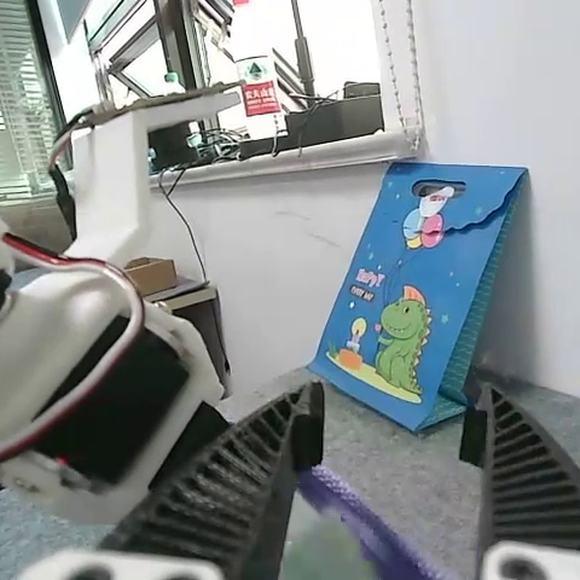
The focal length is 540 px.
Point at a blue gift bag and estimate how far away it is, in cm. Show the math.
Location: (404, 325)
Endpoints: (380, 411), (444, 164)
Span in the image = sqrt((444 - 380)^2 + (411 - 164)^2) = 255 px
Real span ≈ 25.9 cm
Distance from the camera = focal length * real span / span in the image = 540 * 25.9 / 255 = 54.8 cm
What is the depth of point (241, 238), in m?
1.01
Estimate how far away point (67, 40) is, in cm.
202.5
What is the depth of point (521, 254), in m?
0.53
